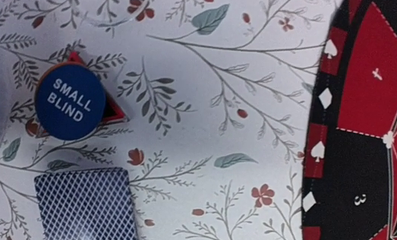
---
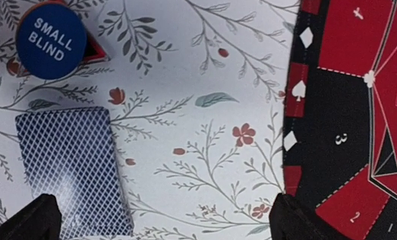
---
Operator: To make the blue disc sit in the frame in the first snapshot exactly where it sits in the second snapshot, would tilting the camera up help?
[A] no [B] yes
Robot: A
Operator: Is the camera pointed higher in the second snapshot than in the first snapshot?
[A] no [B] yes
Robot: A
